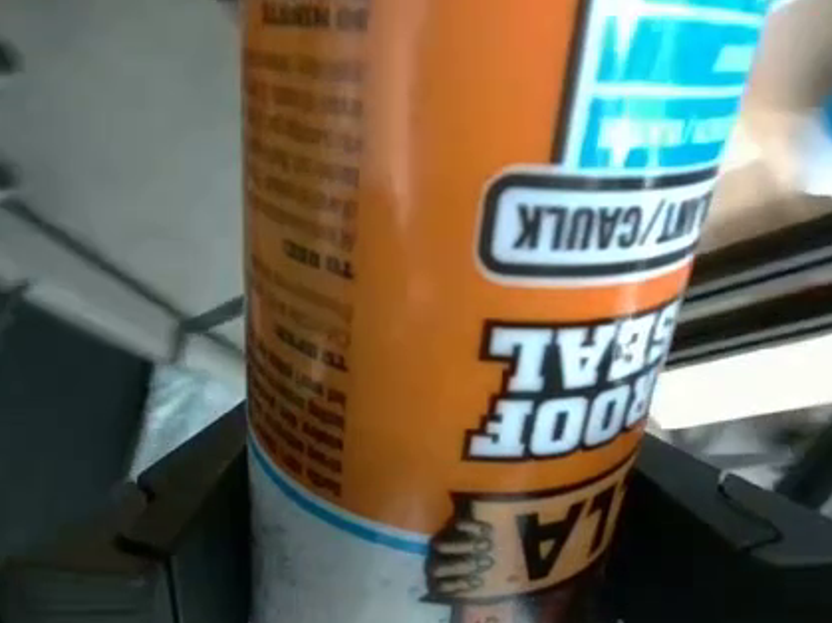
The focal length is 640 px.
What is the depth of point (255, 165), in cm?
6.4
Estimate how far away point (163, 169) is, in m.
1.532
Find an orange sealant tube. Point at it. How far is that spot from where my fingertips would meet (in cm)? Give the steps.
Where the fingertips would meet: pixel (415, 417), depth: about 10.9 cm
Orange sealant tube: pixel (491, 94), depth: about 4.9 cm
Forward = object depth - fingertip depth = 4.9 - 10.9 = -6.0 cm
Right of the fingertips: about 0.0 cm
Down from the fingertips: about -3.5 cm
Total distance = sqrt(forward^2 + right^2 + down^2) = sqrt((-6.0)^2 + 0.0^2 + (-3.5)^2) = 6.9 cm
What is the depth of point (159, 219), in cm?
168.6
